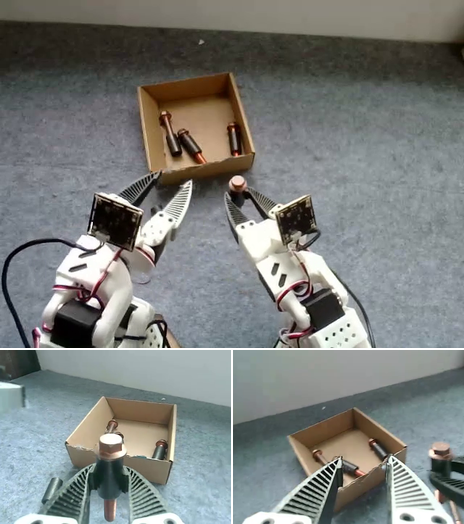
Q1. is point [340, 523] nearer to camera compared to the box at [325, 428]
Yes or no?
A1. yes

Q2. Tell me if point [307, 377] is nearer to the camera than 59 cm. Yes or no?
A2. yes

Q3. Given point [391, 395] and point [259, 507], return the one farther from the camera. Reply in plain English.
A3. Point [391, 395] is more distant.

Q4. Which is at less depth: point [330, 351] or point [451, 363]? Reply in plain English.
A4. Going with point [330, 351].

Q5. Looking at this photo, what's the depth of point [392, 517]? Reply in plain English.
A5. It's about 7.7 cm away.

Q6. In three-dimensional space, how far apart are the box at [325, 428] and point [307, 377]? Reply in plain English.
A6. Looks like 16.7 cm.

